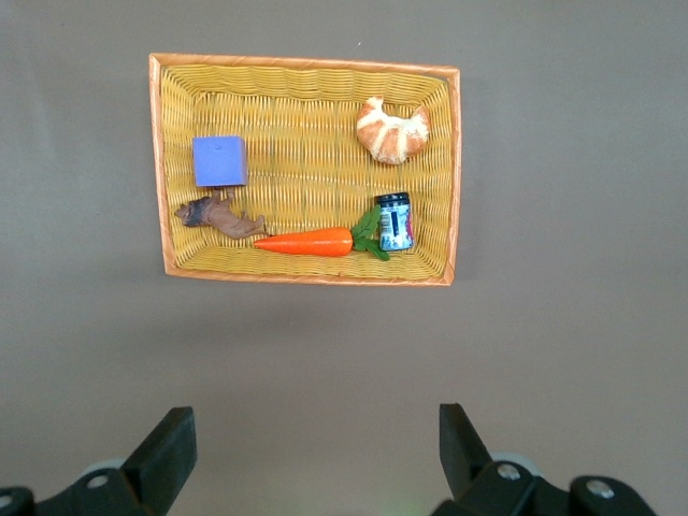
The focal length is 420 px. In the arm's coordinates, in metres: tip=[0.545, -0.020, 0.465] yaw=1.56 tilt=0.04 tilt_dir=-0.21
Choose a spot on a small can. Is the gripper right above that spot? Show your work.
Small can: pixel (395, 204)
Going straight down, the gripper lands at: (337, 255)
Error right in the picture ≈ 0.079 m
Error up in the picture ≈ 0.071 m
Picture right, in the arm's axes = (cos(yaw), sin(yaw)) = (cos(1.56), sin(1.56)) = (0.011, 1.000)
Picture up, in the arm's axes = (-sin(yaw), cos(yaw)) = (-1.000, 0.011)
Move = error right · picture right + error up · picture up = 0.079 · (0.011, 1.000) + 0.071 · (-1.000, 0.011) = (-0.070, 0.080) m
Goal = tip + move = (0.545, -0.020) + (-0.070, 0.080) = (0.475, 0.060) m
Length of the move = √((-0.070)² + 0.080²) = 0.106 m
Lined up (within 0.02 m)? 0.106 ≥ 0.02, so no
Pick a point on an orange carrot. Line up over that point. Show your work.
Orange carrot: pixel (333, 241)
Going straight down, the gripper lands at: (337, 255)
Error right in the picture ≈ -0.005 m
Error up in the picture ≈ 0.021 m
Picture right, in the arm's axes = (cos(yaw), sin(yaw)) = (cos(1.56), sin(1.56)) = (0.011, 1.000)
Picture up, in the arm's axes = (-sin(yaw), cos(yaw)) = (-1.000, 0.011)
Move = error right · picture right + error up · picture up = -0.005 · (0.011, 1.000) + 0.021 · (-1.000, 0.011) = (-0.021, -0.005) m
Goal = tip + move = (0.545, -0.020) + (-0.021, -0.005) = (0.524, -0.025) m
Length of the move = √((-0.021)² + (-0.005)²) = 0.022 m
Lined up to begin with (within 0.02 m)? 0.022 ≥ 0.02, so no
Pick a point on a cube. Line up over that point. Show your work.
Cube: pixel (218, 155)
Going straight down, the gripper lands at: (337, 255)
Error right in the picture ≈ -0.152 m
Error up in the picture ≈ 0.138 m
Picture right, in the arm's axes = (cos(yaw), sin(yaw)) = (cos(1.56), sin(1.56)) = (0.011, 1.000)
Picture up, in the arm's axes = (-sin(yaw), cos(yaw)) = (-1.000, 0.011)
Move = error right · picture right + error up · picture up = -0.152 · (0.011, 1.000) + 0.138 · (-1.000, 0.011) = (-0.140, -0.150) m
Goal = tip + move = (0.545, -0.020) + (-0.140, -0.150) = (0.405, -0.170) m
Length of the move = √((-0.140)² + (-0.150)²) = 0.205 m
Lined up to begin with (within 0.02 m)? 0.205 ≥ 0.02, so no
